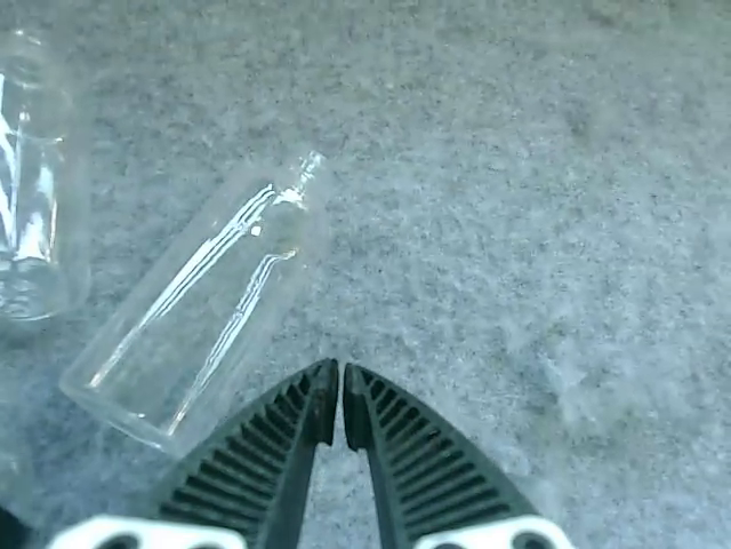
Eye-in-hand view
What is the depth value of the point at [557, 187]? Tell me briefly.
The depth is 0.244 m.

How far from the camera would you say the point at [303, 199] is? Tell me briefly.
About 0.214 m from the camera.

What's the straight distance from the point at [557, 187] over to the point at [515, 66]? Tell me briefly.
The distance is about 0.082 m.

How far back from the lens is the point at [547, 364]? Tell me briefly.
About 0.196 m from the camera.

